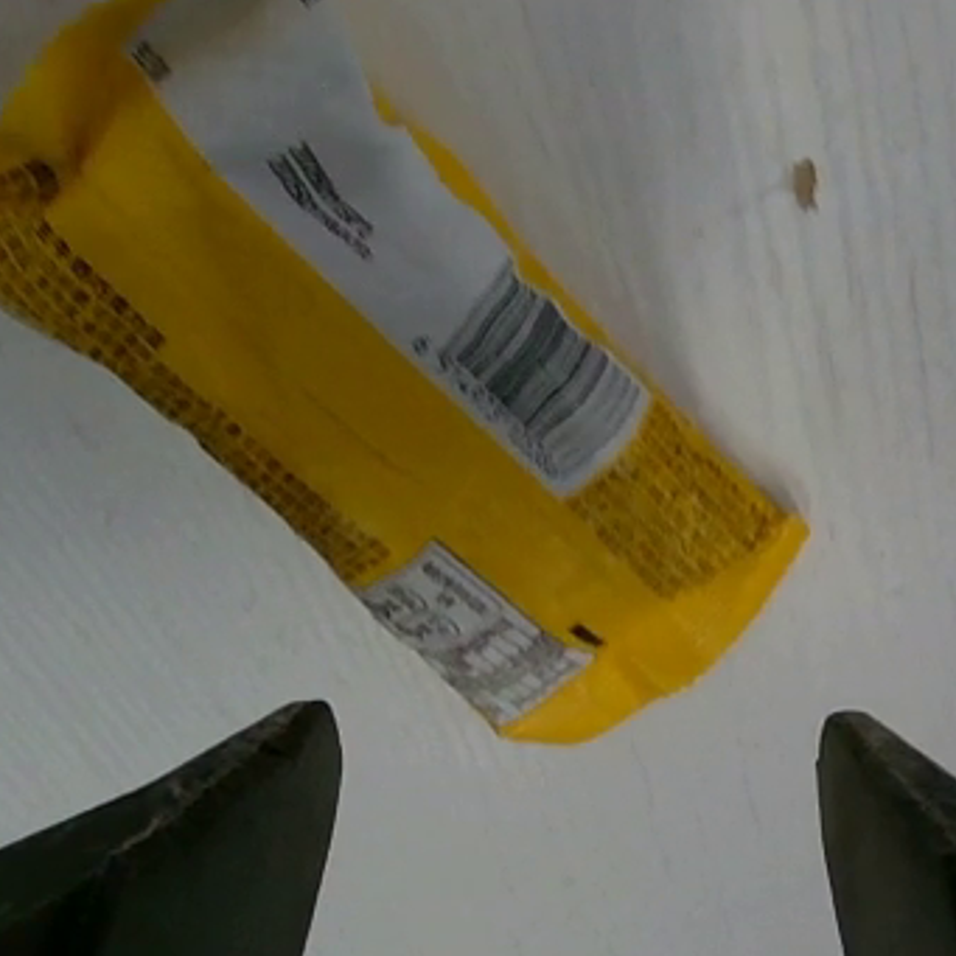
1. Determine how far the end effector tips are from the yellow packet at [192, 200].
The distance from the fingertips to the yellow packet at [192, 200] is 3.1 inches.
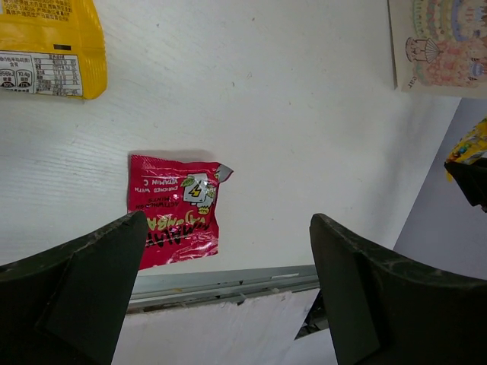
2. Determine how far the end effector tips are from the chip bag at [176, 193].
The distance from the fingertips to the chip bag at [176, 193] is 4.4 inches.
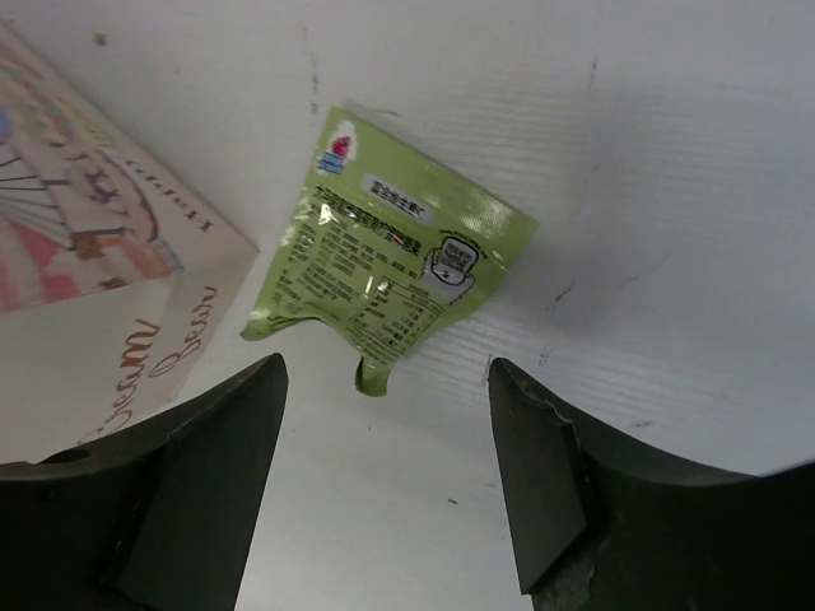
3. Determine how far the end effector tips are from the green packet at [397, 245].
The distance from the fingertips to the green packet at [397, 245] is 2.7 inches.
